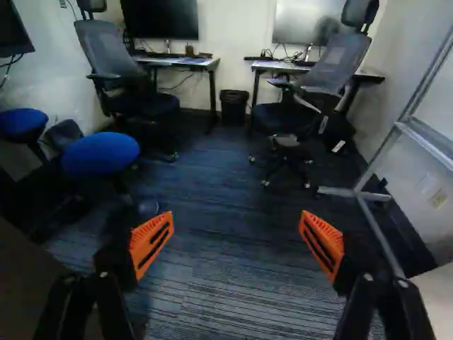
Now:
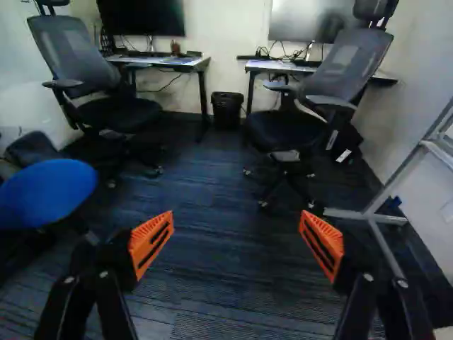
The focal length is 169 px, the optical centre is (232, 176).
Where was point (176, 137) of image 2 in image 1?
[188, 130]
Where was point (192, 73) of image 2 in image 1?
[204, 72]
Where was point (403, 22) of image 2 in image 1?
[391, 27]
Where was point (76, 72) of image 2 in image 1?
[109, 68]
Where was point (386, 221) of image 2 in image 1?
[374, 198]
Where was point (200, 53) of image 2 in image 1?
[211, 55]
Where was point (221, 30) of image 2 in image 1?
[230, 35]
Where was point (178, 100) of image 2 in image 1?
[189, 98]
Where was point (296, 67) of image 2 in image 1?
[296, 67]
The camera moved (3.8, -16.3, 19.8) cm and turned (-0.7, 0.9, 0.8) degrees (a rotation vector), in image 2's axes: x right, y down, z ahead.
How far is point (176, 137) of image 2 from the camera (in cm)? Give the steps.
In image 1: (188, 130)
Lens distortion: small
Corrected for the turn = (188, 130) rotated by (0.7, -0.9, -0.8) degrees = (184, 128)
Shift in y = 128 - 137 = -9 px, too small to triangulate
Depth by eye ≈ 194.6 cm
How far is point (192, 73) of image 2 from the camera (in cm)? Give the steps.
In image 1: (204, 72)
Lens distortion: small
Corrected for the turn = (204, 72) rotated by (0.7, -0.9, -0.8) degrees = (200, 69)
Shift in x = 200 - 192 = 8 px, too small to triangulate
Depth by eye ≈ 200.7 cm
